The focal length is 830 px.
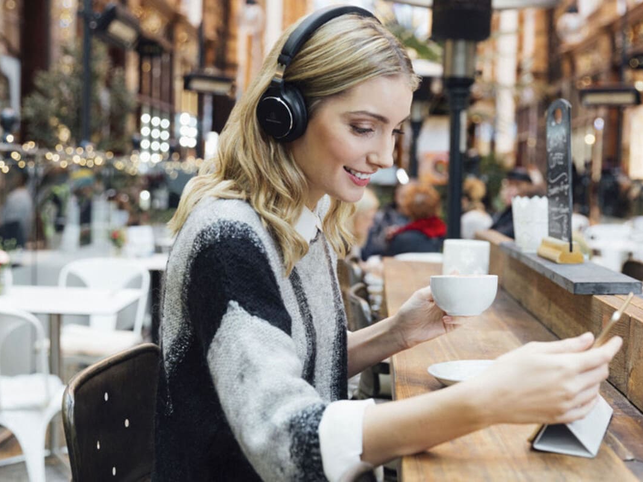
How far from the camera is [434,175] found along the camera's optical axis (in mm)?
12569

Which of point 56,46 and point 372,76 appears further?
point 56,46

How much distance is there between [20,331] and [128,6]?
503 inches

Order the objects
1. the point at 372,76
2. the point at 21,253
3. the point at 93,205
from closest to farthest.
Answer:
the point at 372,76, the point at 21,253, the point at 93,205

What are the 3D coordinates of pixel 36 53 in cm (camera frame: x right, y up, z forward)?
(-442, 291, 1293)

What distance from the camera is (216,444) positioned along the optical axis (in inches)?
51.4

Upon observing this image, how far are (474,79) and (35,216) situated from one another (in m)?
4.50

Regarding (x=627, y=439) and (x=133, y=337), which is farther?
(x=133, y=337)

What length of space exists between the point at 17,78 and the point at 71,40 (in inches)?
62.8

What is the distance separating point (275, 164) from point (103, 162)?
25.1 ft

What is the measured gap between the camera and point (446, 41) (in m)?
3.83

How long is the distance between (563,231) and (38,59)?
484 inches

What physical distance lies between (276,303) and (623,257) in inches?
282

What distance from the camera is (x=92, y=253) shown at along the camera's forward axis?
787cm

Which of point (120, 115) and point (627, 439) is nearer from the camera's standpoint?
point (627, 439)

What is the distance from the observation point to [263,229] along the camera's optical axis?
4.25 feet

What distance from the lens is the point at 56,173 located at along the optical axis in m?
7.35

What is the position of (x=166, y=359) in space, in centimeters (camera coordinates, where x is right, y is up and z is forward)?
(-25, -19, 135)

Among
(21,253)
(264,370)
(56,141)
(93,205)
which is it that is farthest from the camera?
(56,141)

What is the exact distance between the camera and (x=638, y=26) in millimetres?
17394

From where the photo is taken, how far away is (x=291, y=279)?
1382mm

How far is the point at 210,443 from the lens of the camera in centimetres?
131

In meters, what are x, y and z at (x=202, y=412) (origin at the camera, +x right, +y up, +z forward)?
(-0.19, -0.27, 1.32)
